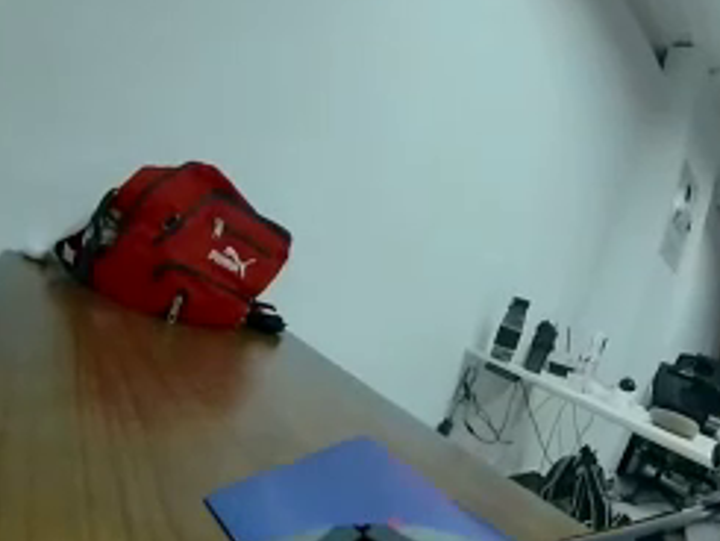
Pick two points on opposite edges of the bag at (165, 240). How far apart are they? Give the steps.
True span: about 40.3 cm
Endpoints: (82, 231), (287, 254)
Apparent span = sqrt((287 - 82)^2 + (254 - 231)^2) = 206 px
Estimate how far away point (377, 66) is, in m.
1.121
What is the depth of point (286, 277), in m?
1.155
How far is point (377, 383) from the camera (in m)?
1.460
